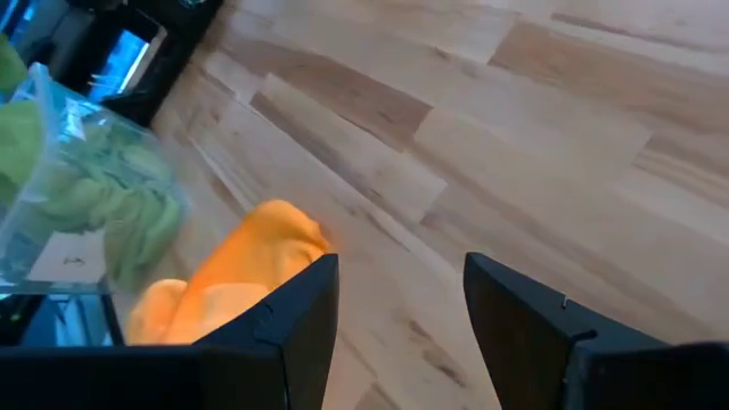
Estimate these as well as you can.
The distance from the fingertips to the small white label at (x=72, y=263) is 420 mm.
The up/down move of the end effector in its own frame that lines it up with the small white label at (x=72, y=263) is 133 mm down.
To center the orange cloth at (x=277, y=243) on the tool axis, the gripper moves 94 mm to the left and 90 mm down.
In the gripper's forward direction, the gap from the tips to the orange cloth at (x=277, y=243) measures 198 mm.
